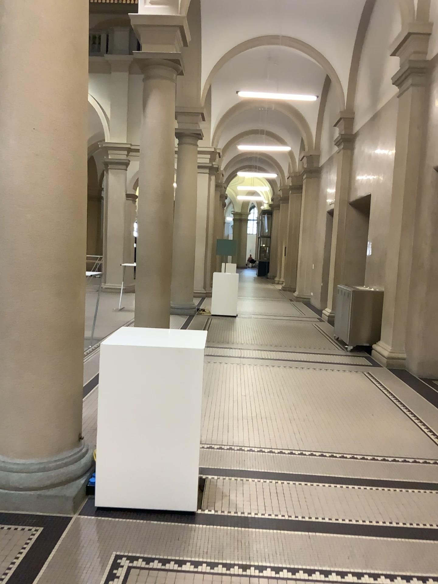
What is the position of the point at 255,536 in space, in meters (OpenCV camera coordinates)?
(0.21, 1.38, 2.67)

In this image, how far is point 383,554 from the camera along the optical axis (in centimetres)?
256

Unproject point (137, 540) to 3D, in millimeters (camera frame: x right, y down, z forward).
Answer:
(-434, 1363, 2602)

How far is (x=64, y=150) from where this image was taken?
9.27 feet

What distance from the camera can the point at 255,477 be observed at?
3.37 metres

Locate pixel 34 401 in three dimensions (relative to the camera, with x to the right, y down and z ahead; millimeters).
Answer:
(-1087, 685, 2879)

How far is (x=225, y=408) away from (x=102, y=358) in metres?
2.19

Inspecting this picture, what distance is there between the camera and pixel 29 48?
2713mm

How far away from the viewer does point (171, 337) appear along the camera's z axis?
2.89 metres

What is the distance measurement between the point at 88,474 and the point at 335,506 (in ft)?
5.09

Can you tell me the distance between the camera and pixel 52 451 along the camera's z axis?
2986 millimetres

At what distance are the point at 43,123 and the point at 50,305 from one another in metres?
1.04

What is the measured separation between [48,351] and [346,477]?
2215 millimetres

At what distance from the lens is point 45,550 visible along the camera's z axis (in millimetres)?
2461

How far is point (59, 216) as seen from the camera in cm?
283

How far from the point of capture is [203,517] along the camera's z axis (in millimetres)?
2826

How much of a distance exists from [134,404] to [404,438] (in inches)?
101

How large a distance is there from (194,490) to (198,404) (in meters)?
0.54
